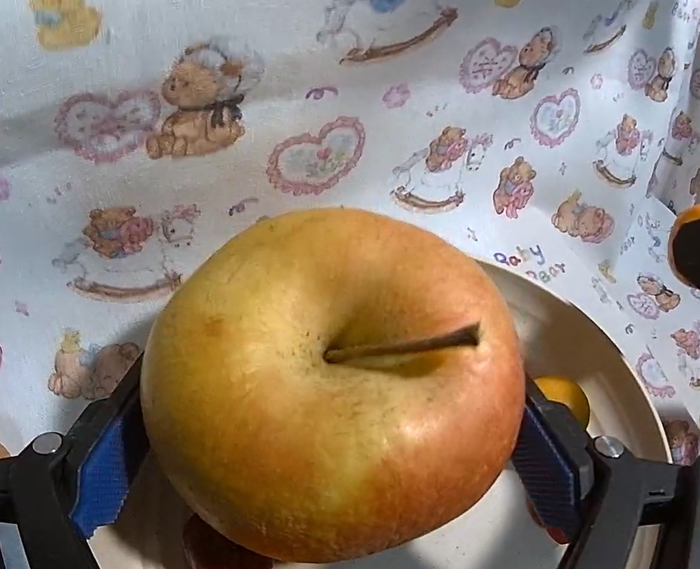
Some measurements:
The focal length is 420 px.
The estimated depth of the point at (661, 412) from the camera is 15 cm.
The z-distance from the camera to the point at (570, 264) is 20 cm.
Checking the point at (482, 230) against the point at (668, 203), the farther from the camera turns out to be the point at (668, 203).
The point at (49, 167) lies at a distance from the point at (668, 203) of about 41 cm.
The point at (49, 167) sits 9 cm from the camera.
